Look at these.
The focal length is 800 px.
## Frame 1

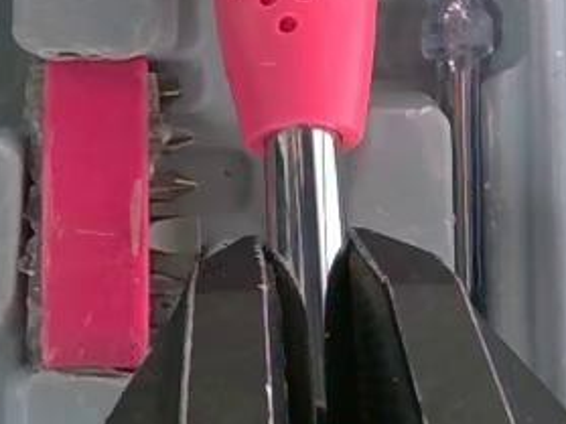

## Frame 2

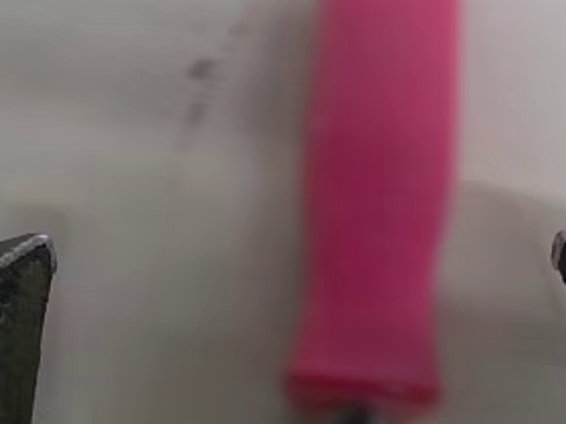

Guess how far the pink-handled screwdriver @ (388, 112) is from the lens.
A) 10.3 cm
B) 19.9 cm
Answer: A)
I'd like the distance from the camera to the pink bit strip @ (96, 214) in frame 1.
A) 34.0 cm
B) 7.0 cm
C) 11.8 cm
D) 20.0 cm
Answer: C)
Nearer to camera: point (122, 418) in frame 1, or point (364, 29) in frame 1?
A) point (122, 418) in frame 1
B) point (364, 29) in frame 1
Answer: A)
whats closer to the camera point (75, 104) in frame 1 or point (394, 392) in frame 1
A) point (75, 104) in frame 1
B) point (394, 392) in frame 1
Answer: B)
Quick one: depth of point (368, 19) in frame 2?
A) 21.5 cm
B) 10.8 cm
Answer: B)
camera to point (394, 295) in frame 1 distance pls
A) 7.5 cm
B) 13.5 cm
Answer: A)
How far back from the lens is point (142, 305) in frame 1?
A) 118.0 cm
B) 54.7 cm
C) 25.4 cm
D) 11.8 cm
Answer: D)
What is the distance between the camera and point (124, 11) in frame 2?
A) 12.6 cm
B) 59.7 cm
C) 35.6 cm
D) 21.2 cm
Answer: A)
